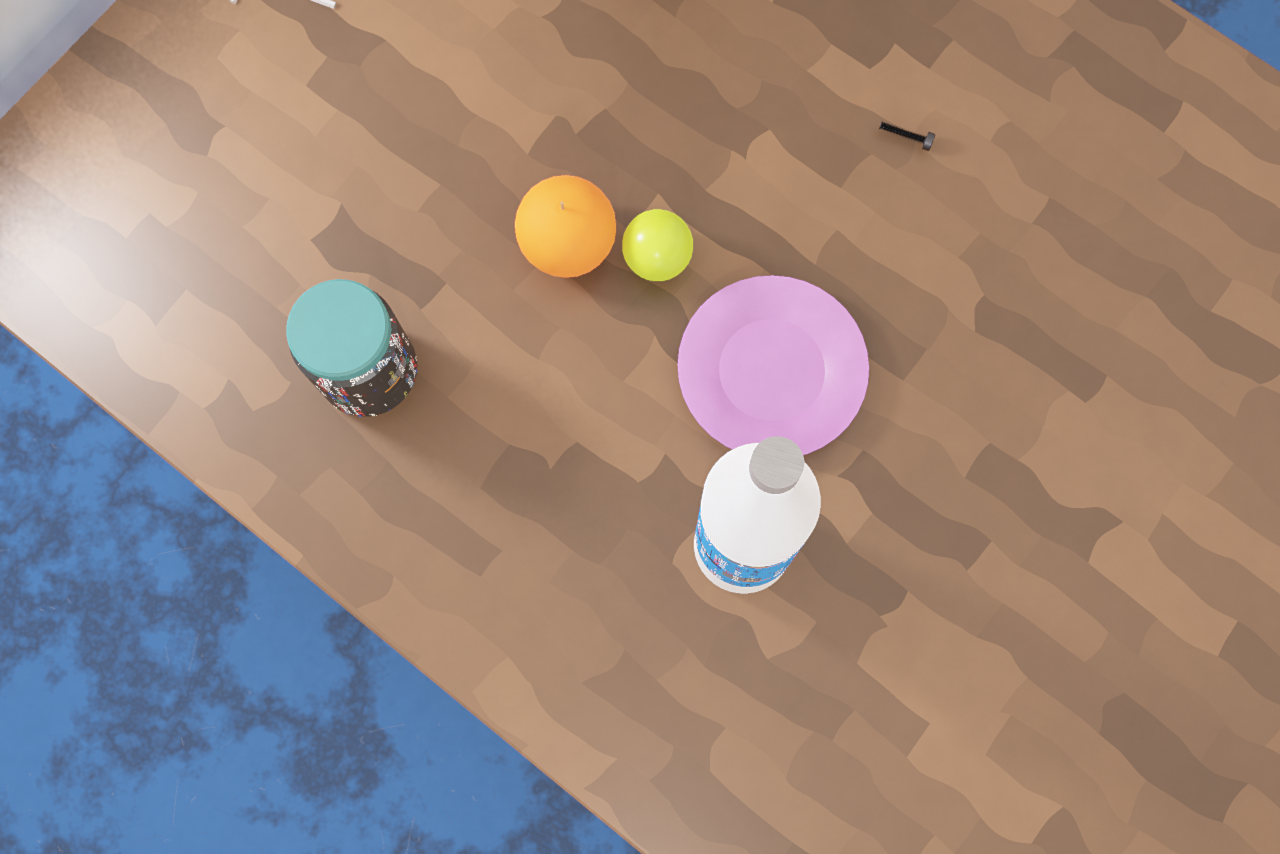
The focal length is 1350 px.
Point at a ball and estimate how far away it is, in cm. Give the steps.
Pixel: (657, 245)
Opposite edges: (622, 245), (692, 245)
Size in pixels = 692 - 622 = 70 px
True size ~ 5.5 cm
Distance from the camera = focal length * true size / size in pixels = 1350 * 5.5 / 70 = 106.1 cm
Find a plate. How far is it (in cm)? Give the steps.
Pixel: (773, 364)
Opposite edges: (678, 357), (868, 370)
Size in pixels = sqrt((868 - 678)**2 + (370 - 357)**2) = 190 px
True size ~ 15.1 cm
Distance from the camera = focal length * true size / size in pixels = 1350 * 15.1 / 190 = 107.3 cm
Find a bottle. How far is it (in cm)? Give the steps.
Pixel: (755, 514)
Opposite edges: (701, 503), (814, 525)
Size in pixels = sqrt((814 - 701)**2 + (525 - 503)**2) = 115 px
True size ~ 7.3 cm
Distance from the camera = focal length * true size / size in pixels = 1350 * 7.3 / 115 = 85.7 cm
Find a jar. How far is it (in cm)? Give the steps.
Pixel: (351, 347)
Opposite edges: (312, 383), (392, 311)
Size in pixels = sqrt((392 - 312)**2 + (383 - 311)**2) = 108 px
True size ~ 8.0 cm
Distance from the camera = focal length * true size / size in pixels = 1350 * 8.0 / 108 = 100.0 cm
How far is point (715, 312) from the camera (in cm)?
108.3
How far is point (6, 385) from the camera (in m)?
1.936
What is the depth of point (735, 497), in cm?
82.9
